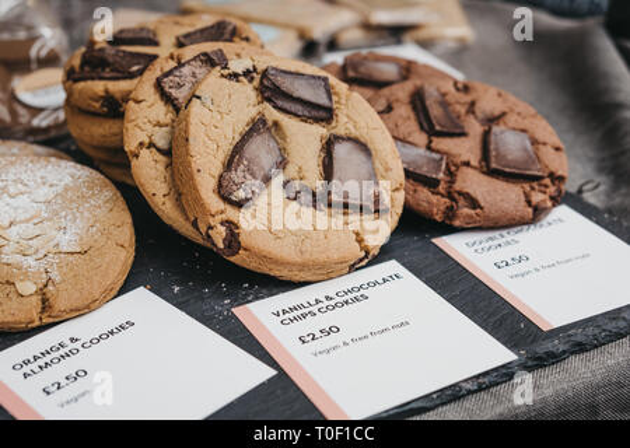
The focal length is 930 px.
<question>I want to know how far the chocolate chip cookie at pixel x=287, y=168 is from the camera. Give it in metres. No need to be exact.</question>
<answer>I'd estimate 0.36 m.</answer>
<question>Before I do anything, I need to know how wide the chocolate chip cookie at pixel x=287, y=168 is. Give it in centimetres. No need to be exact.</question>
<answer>Around 9 cm, I'd say.</answer>
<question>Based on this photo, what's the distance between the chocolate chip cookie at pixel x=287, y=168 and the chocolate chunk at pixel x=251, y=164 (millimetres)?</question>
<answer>16 mm</answer>
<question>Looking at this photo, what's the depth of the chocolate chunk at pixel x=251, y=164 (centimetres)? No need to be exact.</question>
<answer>35 cm or so.</answer>
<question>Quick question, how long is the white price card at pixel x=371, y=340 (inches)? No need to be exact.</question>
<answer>4 in.</answer>
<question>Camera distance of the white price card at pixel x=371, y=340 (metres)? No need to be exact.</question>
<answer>0.33 m or so.</answer>
